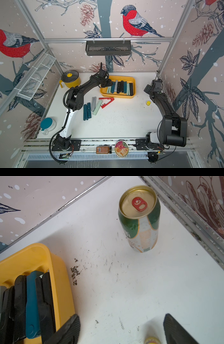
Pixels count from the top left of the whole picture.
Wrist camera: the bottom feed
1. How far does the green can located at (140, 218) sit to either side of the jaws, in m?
0.024 m right
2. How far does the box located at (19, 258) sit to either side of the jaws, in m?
0.245 m left
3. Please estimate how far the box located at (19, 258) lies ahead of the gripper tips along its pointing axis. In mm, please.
162 mm
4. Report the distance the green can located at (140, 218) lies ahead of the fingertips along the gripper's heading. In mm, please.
90 mm
